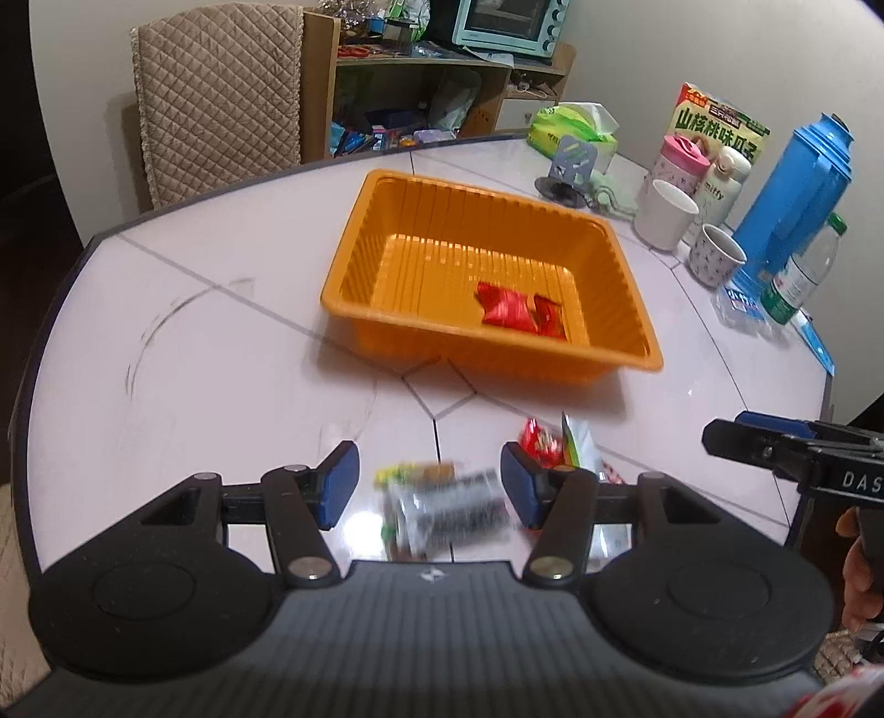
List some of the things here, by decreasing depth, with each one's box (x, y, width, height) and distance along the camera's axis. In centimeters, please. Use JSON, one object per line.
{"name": "beige quilted chair", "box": [131, 3, 174, 205], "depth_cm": 75.6}
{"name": "green tissue pack", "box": [527, 102, 92, 71], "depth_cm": 60.7}
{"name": "pink bottle", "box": [639, 135, 72, 64], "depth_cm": 52.9}
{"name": "white mug", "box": [634, 180, 65, 72], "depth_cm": 50.0}
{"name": "patterned cup", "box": [688, 224, 58, 64], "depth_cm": 47.6}
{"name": "orange plastic basket", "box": [321, 170, 342, 213], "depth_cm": 42.5}
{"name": "red snack packet", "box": [534, 294, 32, 45], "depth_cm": 37.4}
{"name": "red snack packet", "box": [476, 282, 62, 52], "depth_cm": 34.9}
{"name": "red snack packet", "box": [518, 418, 46, 50], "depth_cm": 29.5}

